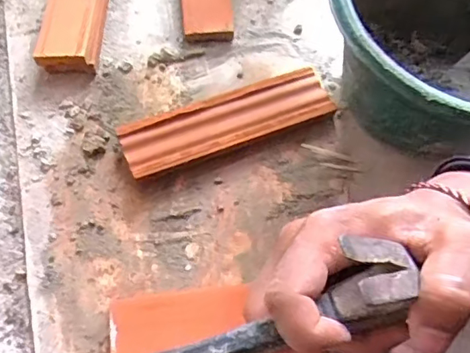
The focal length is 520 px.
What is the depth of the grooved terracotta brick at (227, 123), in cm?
55.5
